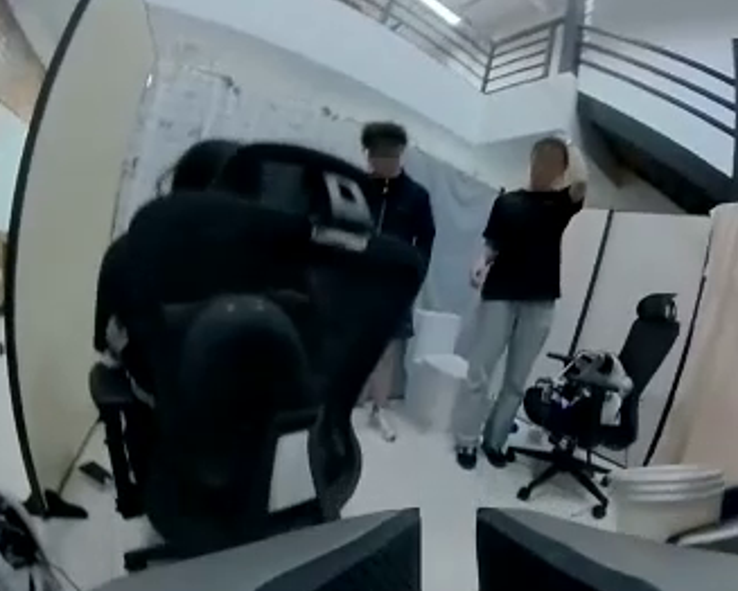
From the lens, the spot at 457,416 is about 1760 mm away.
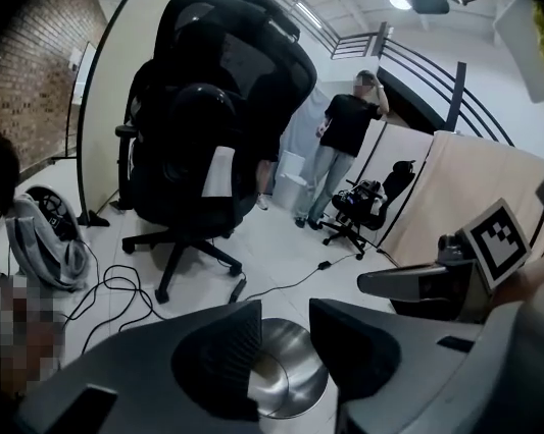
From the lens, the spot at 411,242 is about 1364 mm away.
